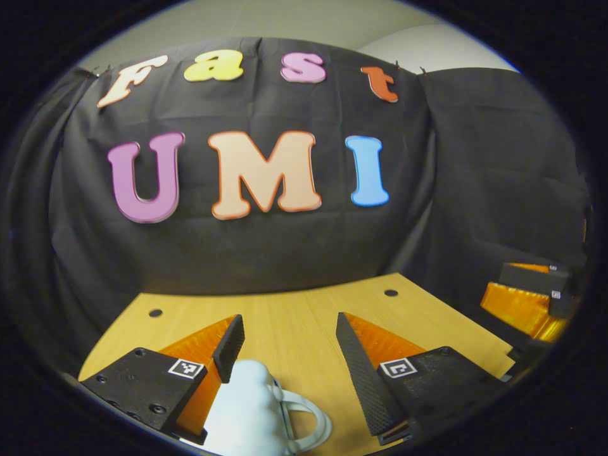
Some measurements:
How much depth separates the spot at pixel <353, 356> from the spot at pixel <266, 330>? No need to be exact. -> 38 centimetres
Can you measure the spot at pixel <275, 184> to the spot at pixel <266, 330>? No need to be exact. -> 48 centimetres
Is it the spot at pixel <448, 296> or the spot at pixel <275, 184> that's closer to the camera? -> the spot at pixel <275, 184>
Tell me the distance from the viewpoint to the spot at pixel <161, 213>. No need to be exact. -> 51 centimetres
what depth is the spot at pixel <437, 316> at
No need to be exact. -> 48 centimetres
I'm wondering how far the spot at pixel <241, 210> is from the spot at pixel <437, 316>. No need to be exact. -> 73 centimetres
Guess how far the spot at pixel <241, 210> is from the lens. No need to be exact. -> 59 centimetres
